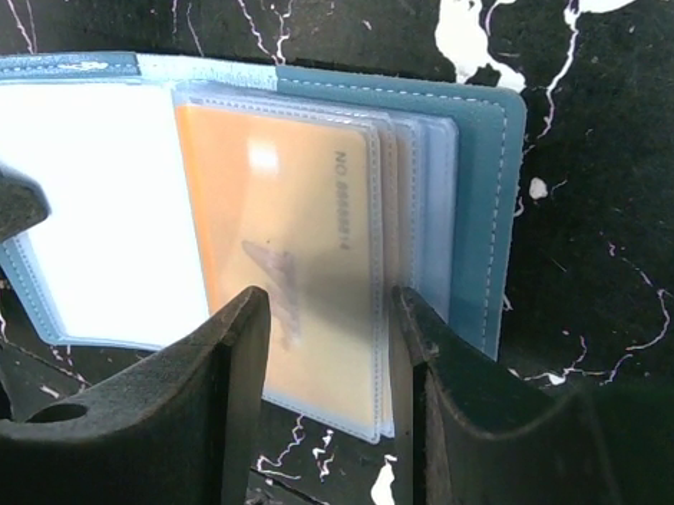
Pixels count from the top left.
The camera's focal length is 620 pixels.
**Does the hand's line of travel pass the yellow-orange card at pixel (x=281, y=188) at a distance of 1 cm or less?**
no

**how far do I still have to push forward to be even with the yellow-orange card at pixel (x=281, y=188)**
about 2.0 cm

